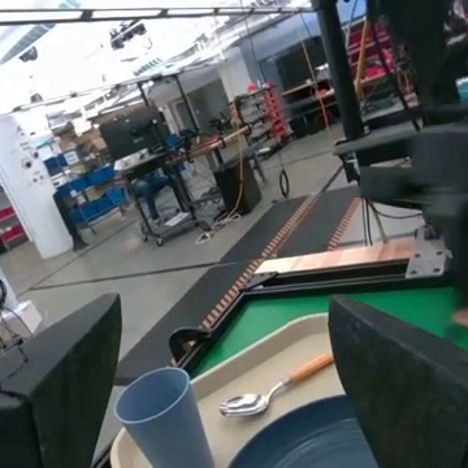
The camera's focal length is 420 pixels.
**What's the straight-line gap from fingertip to the cup at <167, 391>?**
43.5 centimeters.

**What's the straight-line gap from fingertip to the plate at <315, 437>?**
42.8 centimeters.

